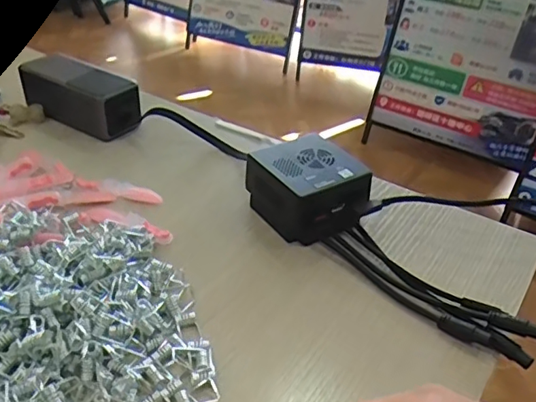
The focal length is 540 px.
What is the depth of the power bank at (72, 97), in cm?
56.8
